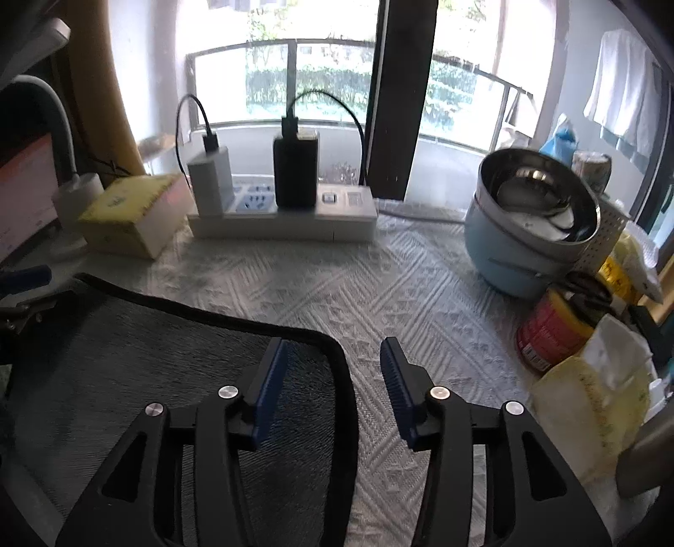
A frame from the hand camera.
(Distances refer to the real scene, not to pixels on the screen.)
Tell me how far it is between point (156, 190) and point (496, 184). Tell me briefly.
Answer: Estimated: 31.7 centimetres.
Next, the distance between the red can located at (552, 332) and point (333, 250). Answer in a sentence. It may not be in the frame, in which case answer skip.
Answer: That's roughly 19.2 centimetres.
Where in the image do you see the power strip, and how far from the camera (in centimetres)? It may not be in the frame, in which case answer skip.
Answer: (282, 219), 22.8 centimetres
